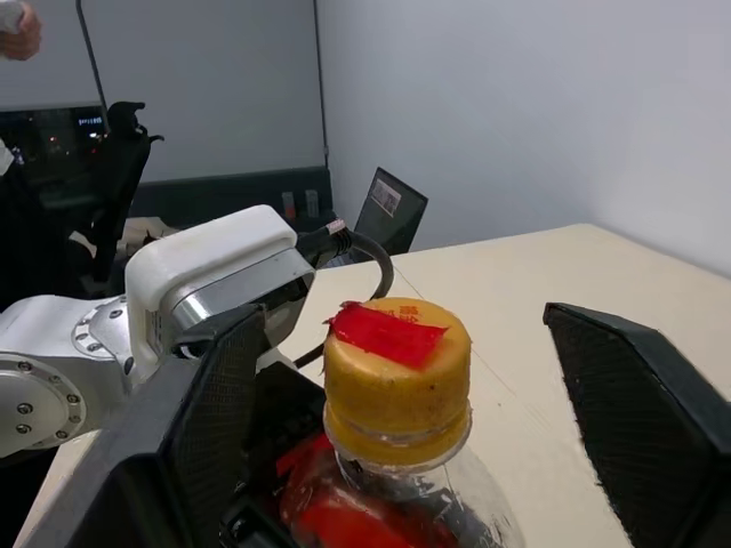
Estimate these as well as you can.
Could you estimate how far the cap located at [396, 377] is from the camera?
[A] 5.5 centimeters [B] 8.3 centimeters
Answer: B
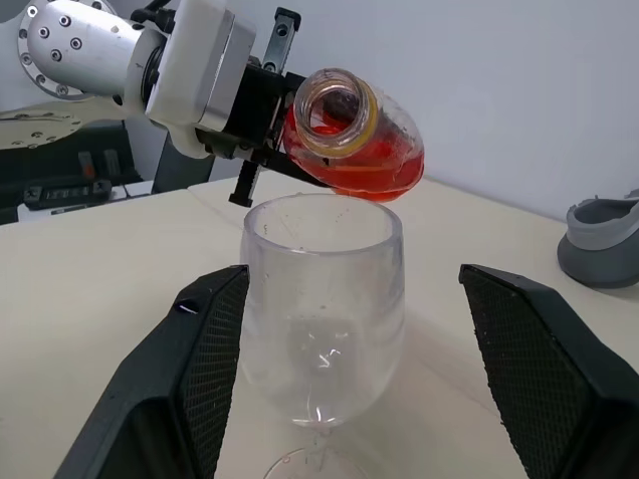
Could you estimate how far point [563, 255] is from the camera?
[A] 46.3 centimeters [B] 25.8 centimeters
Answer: A
